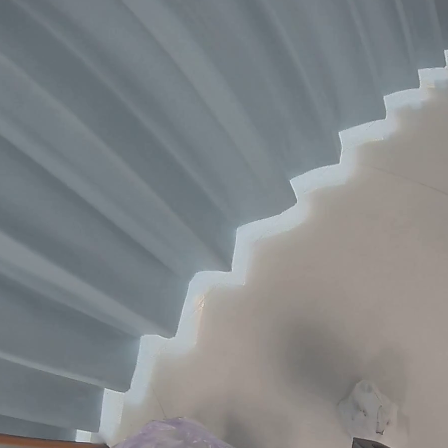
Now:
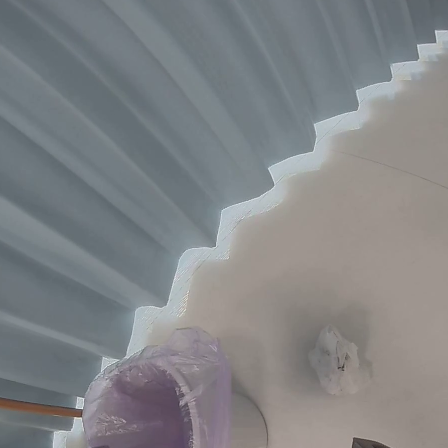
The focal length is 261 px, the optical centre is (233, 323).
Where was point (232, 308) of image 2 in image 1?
[249, 343]
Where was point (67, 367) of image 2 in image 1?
[65, 400]
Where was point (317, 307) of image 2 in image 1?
[349, 349]
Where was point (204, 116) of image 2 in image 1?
[220, 121]
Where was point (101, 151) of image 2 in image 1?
[98, 163]
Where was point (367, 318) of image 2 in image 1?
[407, 364]
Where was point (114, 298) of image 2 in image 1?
[117, 326]
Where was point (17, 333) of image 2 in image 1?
[10, 365]
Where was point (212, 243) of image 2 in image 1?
[227, 267]
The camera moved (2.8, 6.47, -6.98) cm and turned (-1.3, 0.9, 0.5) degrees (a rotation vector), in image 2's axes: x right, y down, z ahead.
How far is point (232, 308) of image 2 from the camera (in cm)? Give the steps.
In image 1: (249, 343)
Lens distortion: small
Corrected for the turn = (249, 343) rotated by (1.3, -0.9, -0.5) degrees = (245, 337)
Disparity in y = 337 - 308 = 29 px
Pixels from centre = 337 - 323 = 14 px
Depth = (focal length * move down - pixels from centre * move ahead) / disparity = (261 * 6.47 - 14 * (-6.98)) / 29 = (1688.67 - (-97.72)) / 29 = 1786.39 / 29 = 61.6 cm
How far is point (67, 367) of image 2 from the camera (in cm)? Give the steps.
In image 1: (65, 400)
Lens distortion: too large to triangulate
Estimated depth: about 66.5 cm
